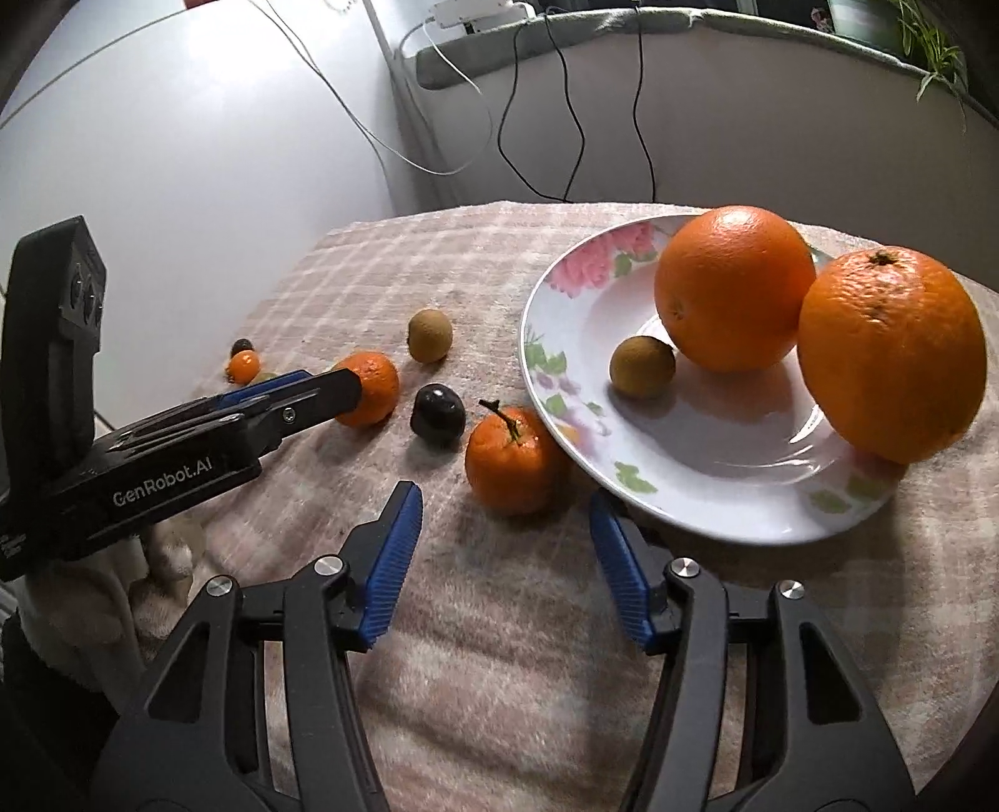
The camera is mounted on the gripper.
**Question:** If this photo were rotated a quarter turn clockwise, would the dark fruit at (437, 416) end up below or above the small brown fruit at (642, 366)?
**Answer:** above

**Question:** When the small brown fruit at (642, 366) is pulled away from the dark fruit at (437, 416), which side of the small brown fruit at (642, 366) goes last, left or right?
**Answer:** left

